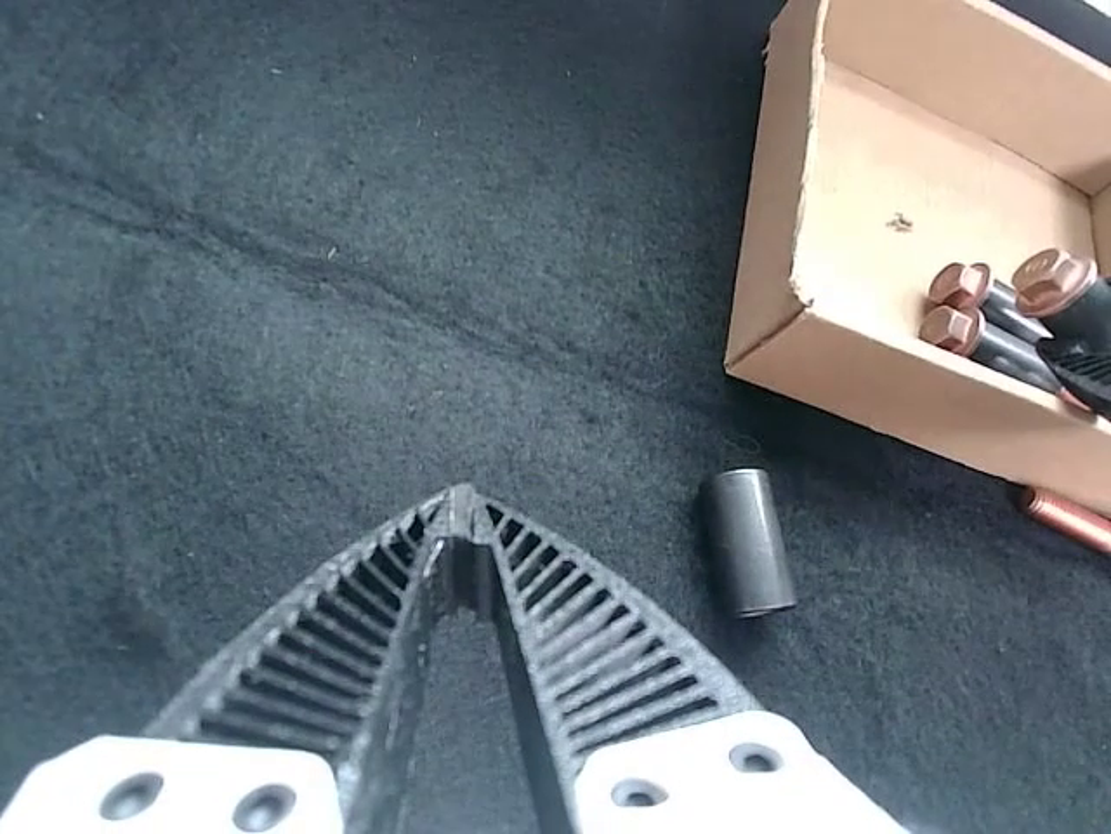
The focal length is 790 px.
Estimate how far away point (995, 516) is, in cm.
22.7
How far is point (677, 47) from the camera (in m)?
0.265
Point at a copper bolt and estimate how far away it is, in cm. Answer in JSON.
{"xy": [1051, 278], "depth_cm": 19.4}
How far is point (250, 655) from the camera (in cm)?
8.7
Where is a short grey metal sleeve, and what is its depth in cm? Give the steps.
Position in the image: (750, 572)
Edges: (727, 471), (759, 613)
Size in the image = √((759 − 727)² + (613 − 471)²) = 146 px
True size ≈ 3.4 cm
Distance = focal length × true size / size in the image = 790 × 3.4 / 146 = 18.4 cm
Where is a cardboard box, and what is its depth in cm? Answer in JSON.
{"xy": [934, 131], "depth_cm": 28.3}
